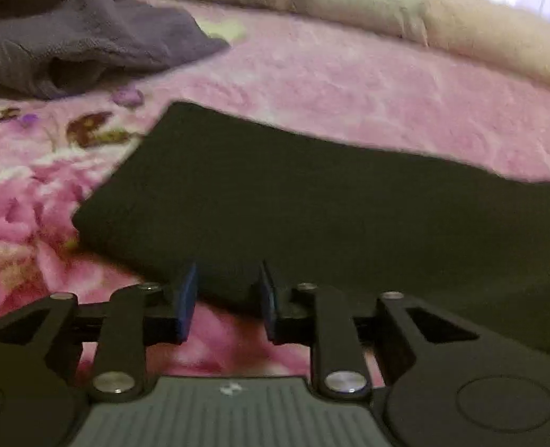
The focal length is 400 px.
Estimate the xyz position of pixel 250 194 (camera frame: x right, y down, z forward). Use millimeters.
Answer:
(-13, -16, 217)

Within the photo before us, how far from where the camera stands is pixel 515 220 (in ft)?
0.75

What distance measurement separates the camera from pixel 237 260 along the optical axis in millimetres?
182

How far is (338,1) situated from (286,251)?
0.61 m

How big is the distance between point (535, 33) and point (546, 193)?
611 millimetres

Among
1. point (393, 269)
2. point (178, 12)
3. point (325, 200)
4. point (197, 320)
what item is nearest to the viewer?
point (197, 320)

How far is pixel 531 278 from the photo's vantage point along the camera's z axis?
0.622 feet

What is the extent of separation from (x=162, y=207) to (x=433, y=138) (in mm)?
274

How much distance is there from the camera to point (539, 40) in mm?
608

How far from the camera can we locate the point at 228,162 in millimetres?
232

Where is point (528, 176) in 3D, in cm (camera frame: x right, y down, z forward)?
(25.5, -3.7, 33.7)

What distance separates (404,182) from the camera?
24.4 centimetres

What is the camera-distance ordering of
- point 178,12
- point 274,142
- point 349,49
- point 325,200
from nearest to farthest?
point 325,200 → point 274,142 → point 178,12 → point 349,49

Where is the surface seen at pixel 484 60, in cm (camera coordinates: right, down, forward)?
(40.5, -28.9, 62.7)

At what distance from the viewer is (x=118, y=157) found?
25.0 cm

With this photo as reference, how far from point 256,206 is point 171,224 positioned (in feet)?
0.15

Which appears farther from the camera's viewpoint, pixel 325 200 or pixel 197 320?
pixel 325 200

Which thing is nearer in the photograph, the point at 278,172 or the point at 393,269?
the point at 393,269

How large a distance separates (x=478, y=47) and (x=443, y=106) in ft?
1.02

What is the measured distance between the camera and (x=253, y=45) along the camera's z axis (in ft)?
1.60

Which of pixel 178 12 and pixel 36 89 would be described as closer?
pixel 36 89

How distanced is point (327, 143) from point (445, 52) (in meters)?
0.53

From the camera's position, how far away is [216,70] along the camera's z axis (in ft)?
1.31
